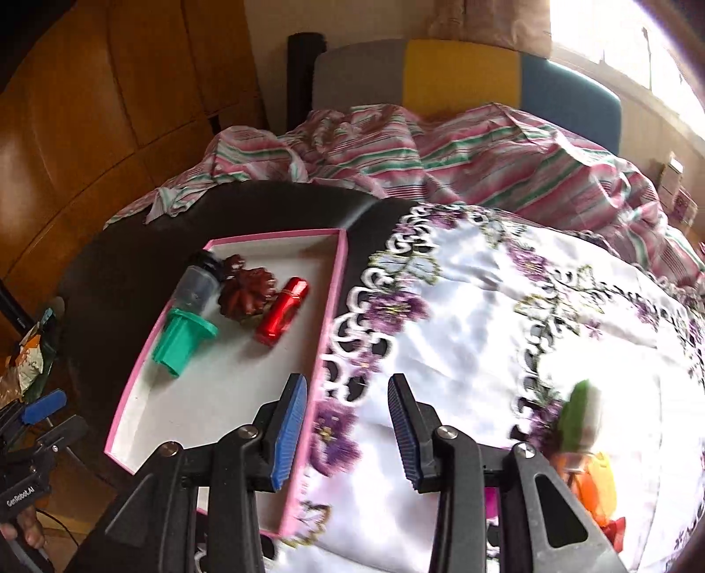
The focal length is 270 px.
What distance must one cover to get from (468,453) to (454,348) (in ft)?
0.580

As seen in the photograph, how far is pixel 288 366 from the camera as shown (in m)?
0.228

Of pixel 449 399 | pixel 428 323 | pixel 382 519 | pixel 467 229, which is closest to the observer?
pixel 382 519

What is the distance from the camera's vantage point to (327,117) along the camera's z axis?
0.770 metres

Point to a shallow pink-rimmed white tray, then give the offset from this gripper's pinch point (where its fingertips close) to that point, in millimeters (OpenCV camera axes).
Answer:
[220,397], offset (-113, 43, 85)

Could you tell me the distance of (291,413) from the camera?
0.302 feet

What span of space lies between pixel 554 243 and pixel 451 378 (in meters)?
0.280

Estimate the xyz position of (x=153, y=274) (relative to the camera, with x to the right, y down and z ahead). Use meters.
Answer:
(-0.325, -0.058, 0.371)

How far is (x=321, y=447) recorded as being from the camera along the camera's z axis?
183mm

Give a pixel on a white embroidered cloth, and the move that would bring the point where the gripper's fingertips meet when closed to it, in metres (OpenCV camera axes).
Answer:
(507,318), offset (0.164, -0.027, 0.115)

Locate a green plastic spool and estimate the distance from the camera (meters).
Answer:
(183, 342), 0.228 meters

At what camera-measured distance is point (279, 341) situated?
0.246 m

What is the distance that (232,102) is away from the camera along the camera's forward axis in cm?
96.7

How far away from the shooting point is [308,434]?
16.5 cm

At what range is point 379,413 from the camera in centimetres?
19.9

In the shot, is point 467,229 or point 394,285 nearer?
point 394,285

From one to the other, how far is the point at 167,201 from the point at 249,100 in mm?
1003

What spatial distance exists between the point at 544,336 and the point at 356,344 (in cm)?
19.6

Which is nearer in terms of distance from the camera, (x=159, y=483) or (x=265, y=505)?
(x=159, y=483)

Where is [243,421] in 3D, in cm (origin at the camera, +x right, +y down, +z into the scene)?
(-8.4, 9.3, 19.8)
